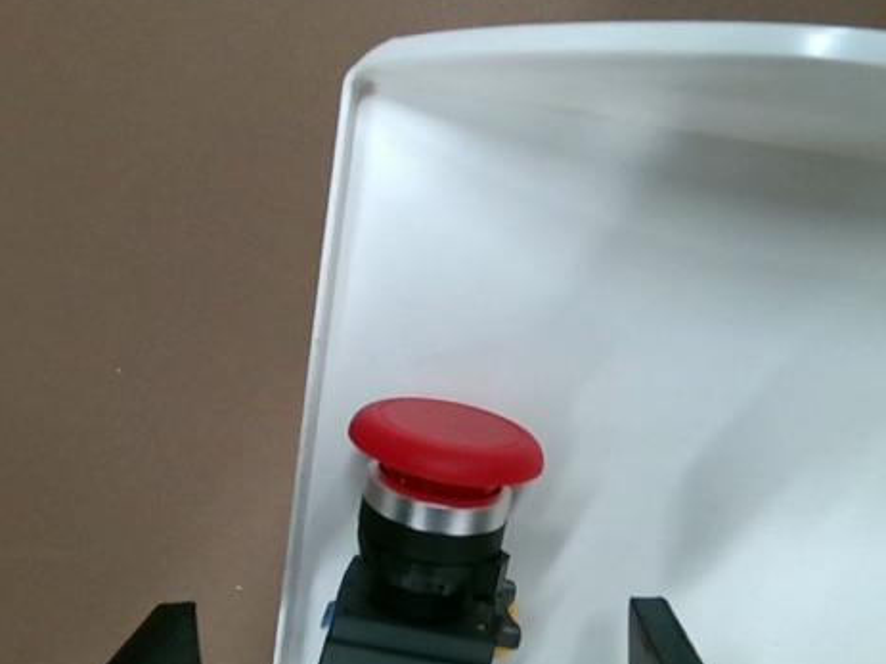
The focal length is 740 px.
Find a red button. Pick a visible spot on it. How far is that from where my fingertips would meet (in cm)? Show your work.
Where the fingertips would meet: at (413, 613), depth ≈ 16.4 cm
Red button: at (433, 444), depth ≈ 13.6 cm
Ahead = object depth − fingertip depth = 13.6 − 16.4 = -2.8 cm
Right of the fingertips ≈ 0.6 cm
Down from the fingertips ≈ -4.1 cm
Straight-line distance = √(ahead² + right² + down²) = √((-2.8)² + 0.6² + (-4.1)²) = 5.0 cm
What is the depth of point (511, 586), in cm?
15.6
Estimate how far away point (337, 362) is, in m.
0.155
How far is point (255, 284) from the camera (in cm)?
31.4
